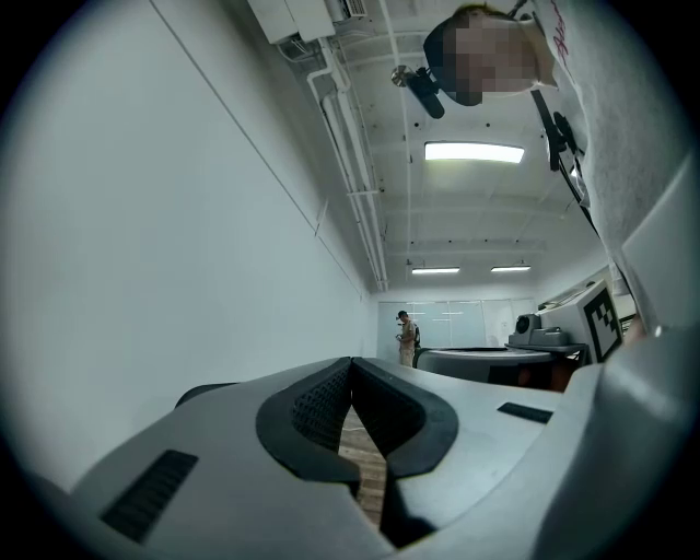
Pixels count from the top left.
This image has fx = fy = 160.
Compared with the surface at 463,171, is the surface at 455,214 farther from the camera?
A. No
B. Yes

B.

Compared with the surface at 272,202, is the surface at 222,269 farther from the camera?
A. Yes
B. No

B.

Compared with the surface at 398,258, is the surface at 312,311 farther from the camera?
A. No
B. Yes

A.

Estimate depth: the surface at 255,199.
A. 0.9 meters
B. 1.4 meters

A.

